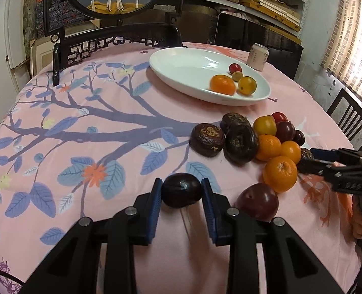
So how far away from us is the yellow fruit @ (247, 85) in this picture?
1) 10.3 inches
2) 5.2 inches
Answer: 1
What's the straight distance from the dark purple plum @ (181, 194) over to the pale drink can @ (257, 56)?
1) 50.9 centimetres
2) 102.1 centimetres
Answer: 1
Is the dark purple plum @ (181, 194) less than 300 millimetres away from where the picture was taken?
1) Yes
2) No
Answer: 1
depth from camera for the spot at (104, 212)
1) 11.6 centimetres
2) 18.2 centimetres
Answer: 1
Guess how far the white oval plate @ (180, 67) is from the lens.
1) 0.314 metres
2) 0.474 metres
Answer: 1
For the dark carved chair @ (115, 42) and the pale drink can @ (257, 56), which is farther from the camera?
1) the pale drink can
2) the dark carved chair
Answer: 1
